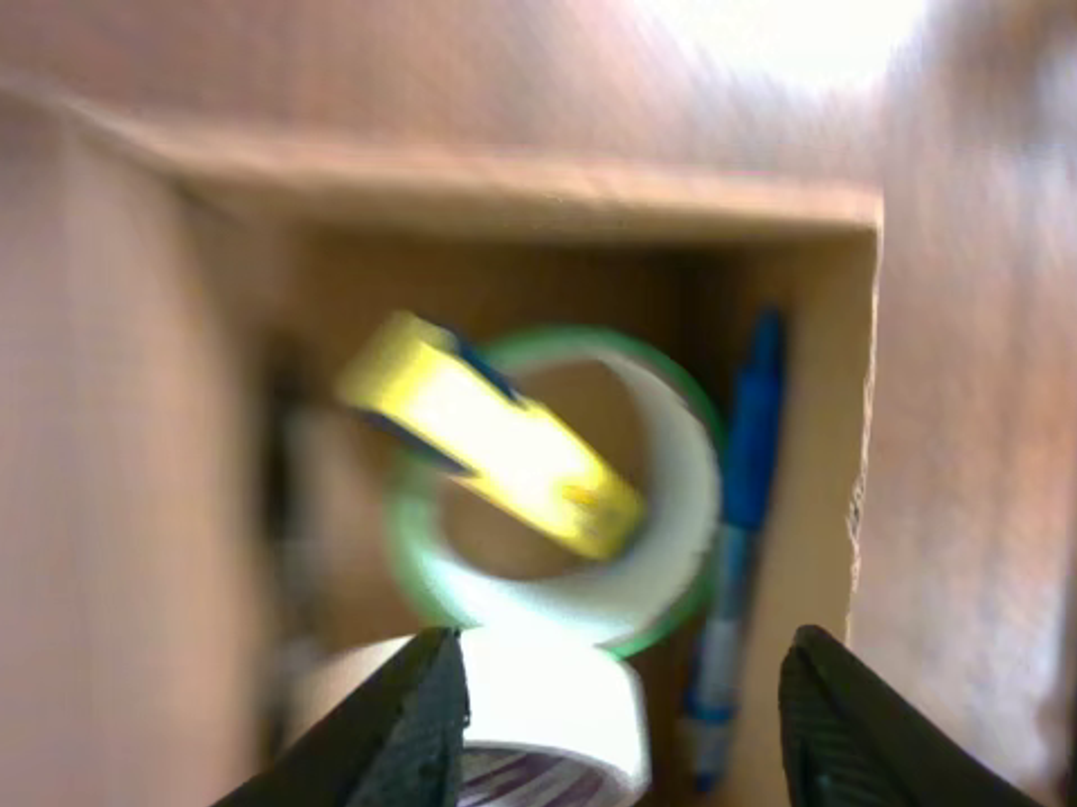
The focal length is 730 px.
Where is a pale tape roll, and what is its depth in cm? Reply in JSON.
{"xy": [612, 605], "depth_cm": 21.2}
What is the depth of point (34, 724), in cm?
19.7
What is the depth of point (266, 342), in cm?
20.3
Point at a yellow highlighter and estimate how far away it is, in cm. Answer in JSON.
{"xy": [417, 381], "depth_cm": 15.2}
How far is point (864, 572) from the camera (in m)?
0.283
